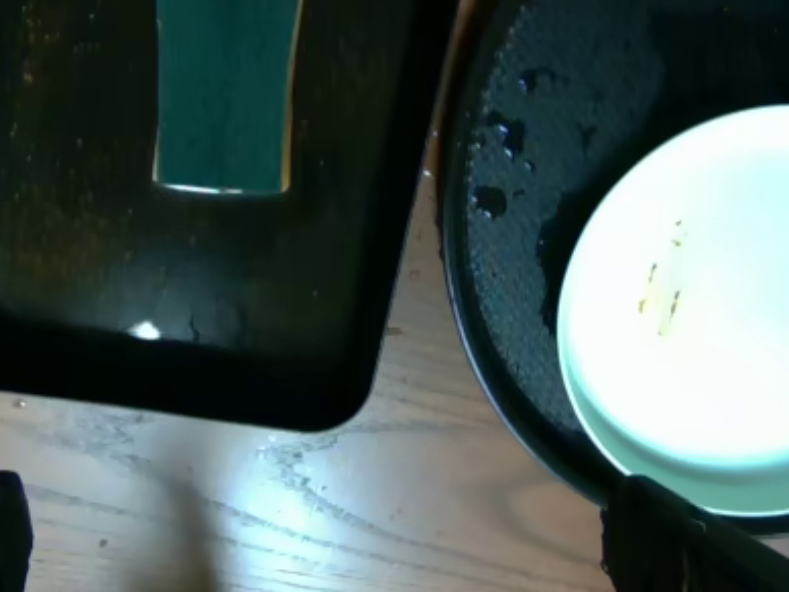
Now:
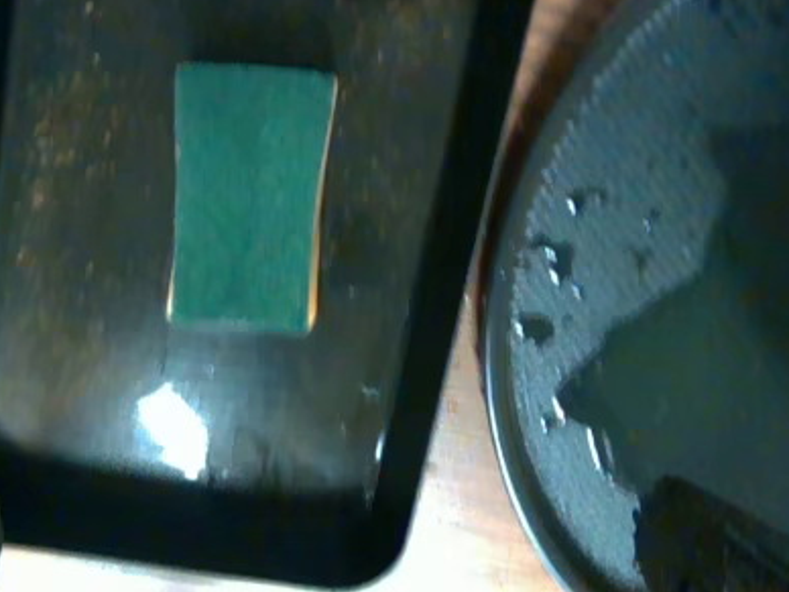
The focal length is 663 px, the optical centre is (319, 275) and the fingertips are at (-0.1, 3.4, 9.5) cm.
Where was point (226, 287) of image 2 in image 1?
[207, 156]
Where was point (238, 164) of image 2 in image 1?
[216, 37]
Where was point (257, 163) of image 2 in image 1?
[234, 37]
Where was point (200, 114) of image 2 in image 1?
out of view
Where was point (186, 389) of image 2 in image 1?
[171, 256]
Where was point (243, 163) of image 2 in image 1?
[221, 37]
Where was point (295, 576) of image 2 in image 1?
[269, 423]
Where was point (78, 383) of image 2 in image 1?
[71, 253]
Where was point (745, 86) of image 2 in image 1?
out of view
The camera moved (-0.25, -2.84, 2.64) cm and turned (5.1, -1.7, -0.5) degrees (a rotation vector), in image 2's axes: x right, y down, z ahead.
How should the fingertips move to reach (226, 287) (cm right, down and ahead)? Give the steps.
Match in image 1: (207, 156)
Lens distortion: small
Corrected for the turn = (207, 156) rotated by (-5.1, 1.7, 0.5) degrees = (229, 216)
Shift in y = 216 − 287 = -71 px
Pixels from centre = 216 − 275 = -59 px
Depth = (focal length × move down − pixels from centre × move ahead) ÷ shift = (663 × (-2.84) − (-59) × 2.64) ÷ (-71) = (-1882.92 − (-155.76)) ÷ (-71) = -1727.16 ÷ (-71) = 24.3 cm
Right of the camera = (x − centre x) × depth ÷ focal length = (226 − 319) × 24.3 ÷ 663 = -3.4 cm
Down from the camera = (y − centre y) × depth ÷ focal length = (287 − 275) × 24.3 ÷ 663 = 0.4 cm
From the fingertips = (right, down, depth) − fingertips = (-3.4, 0.4, 24.3) − (-0.1, 3.4, 9.5) = (-3.3, -3.0, 14.8) cm
Would closing now pinch that exact spot? no
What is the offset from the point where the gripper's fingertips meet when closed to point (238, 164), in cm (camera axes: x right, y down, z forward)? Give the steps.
Match in image 1: (216, 37)
Lens distortion: small
Corrected for the turn = (216, 37) rotated by (-5.1, 1.7, 0.5) degrees = (240, 102)
Shift in y = 102 − 164 = -62 px
Pixels from centre = 102 − 275 = -173 px
Depth = (focal length × move down − pixels from centre × move ahead) ÷ shift = (663 × (-2.84) − (-173) × 2.64) ÷ (-62) = (-1882.92 − (-456.72)) ÷ (-62) = -1426.2 ÷ (-62) = 23.0 cm
Right of the camera = (x − centre x) × depth ÷ focal length = (238 − 319) × 23.0 ÷ 663 = -2.8 cm
Down from the camera = (y − centre y) × depth ÷ focal length = (164 − 275) × 23.0 ÷ 663 = -3.9 cm
From the fingertips = (right, down, depth) − fingertips = (-2.8, -3.9, 23.0) − (-0.1, 3.4, 9.5) = (-2.7, -7.3, 13.5) cm
Would closing now pinch that exact spot? no
